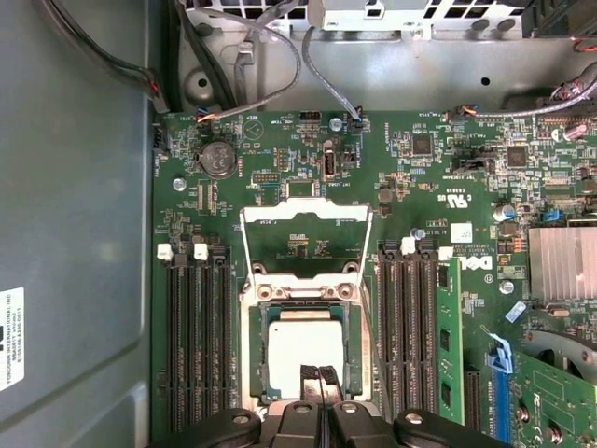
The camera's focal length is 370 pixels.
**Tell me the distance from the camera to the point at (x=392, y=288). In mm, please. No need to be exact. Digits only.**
216

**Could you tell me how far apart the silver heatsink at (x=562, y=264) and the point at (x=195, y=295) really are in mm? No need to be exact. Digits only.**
212

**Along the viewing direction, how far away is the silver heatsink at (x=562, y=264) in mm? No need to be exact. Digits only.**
209

